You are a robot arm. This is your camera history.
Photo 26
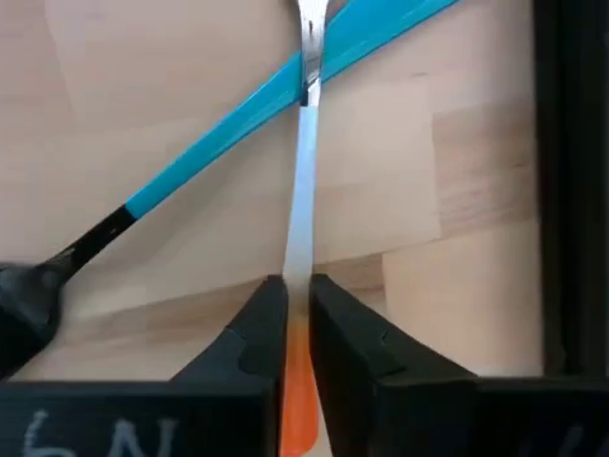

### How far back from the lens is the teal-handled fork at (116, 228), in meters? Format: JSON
{"result_m": 0.095}

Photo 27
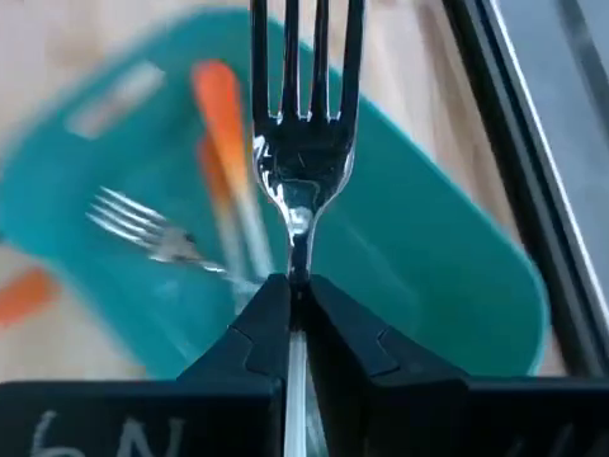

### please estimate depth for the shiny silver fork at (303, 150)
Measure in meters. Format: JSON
{"result_m": 0.104}

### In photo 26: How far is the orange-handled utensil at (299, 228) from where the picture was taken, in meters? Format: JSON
{"result_m": 0.107}

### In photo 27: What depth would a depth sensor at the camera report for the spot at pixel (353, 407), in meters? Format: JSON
{"result_m": 0.070}

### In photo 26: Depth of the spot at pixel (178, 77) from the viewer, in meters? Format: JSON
{"result_m": 0.093}

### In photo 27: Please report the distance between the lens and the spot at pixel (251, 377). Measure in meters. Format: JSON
{"result_m": 0.058}

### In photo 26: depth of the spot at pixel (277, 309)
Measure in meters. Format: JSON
{"result_m": 0.084}

